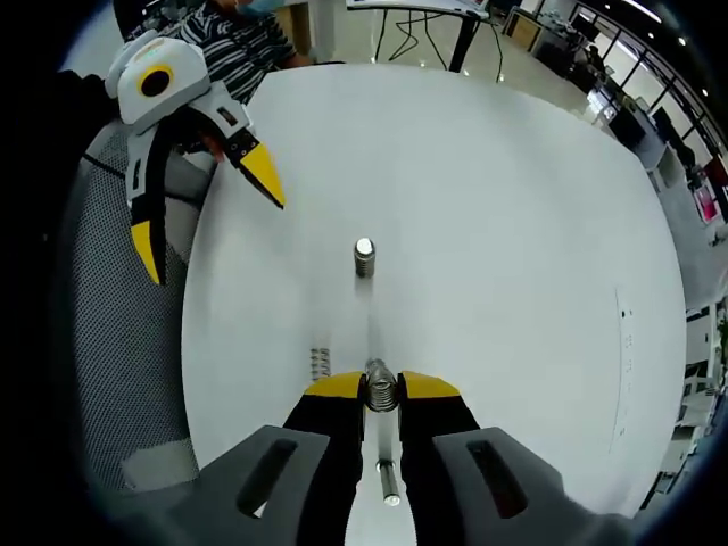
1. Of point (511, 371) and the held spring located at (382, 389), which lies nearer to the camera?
the held spring located at (382, 389)
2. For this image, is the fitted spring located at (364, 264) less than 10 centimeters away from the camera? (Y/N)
N
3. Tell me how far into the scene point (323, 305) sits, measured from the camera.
roughly 20.7 centimeters
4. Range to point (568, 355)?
roughly 19.8 centimeters
